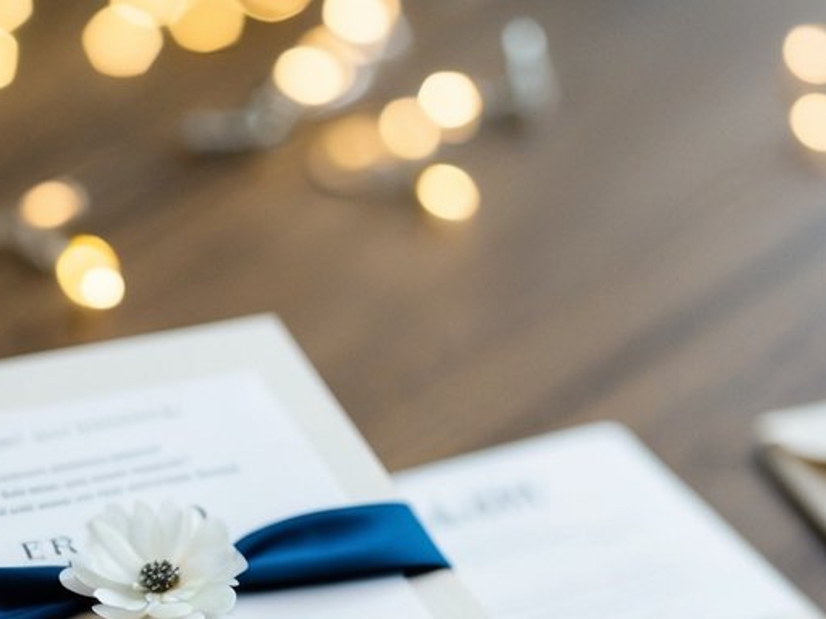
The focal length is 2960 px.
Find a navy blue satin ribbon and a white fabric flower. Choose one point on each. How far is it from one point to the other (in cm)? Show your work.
Navy blue satin ribbon: at (44, 602), depth ~ 62.5 cm
White fabric flower: at (157, 564), depth ~ 62.1 cm
Difference in the image plane ~ 2.5 cm
Depth difference = 62.5 - 62.1 = 0.4 cm
Straight-line distance = sqrt(difference in the image plane**2 + depth difference**2) = sqrt(2.5**2 + 0.4**2) = 2.5 cm
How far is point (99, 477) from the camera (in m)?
0.659
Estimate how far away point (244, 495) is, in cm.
66.1
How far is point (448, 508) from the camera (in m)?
0.756
